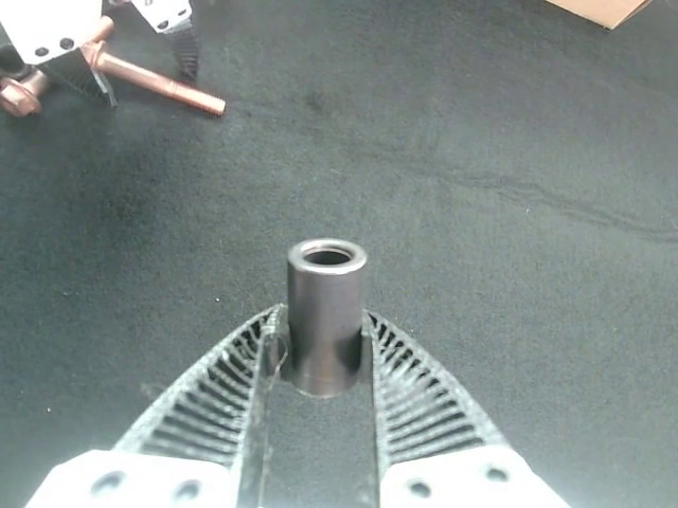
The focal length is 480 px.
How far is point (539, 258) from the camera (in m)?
0.305
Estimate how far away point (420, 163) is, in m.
0.304
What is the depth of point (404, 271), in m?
0.277
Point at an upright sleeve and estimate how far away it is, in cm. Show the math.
Location: (326, 296)
Edges: (288, 315), (362, 320)
Size in the image = sqrt((362 - 288)**2 + (320 - 315)**2) = 74 px
Physical size ~ 1.9 cm
Distance from the camera = focal length * physical size / size in the image = 480 * 1.9 / 74 = 12.3 cm
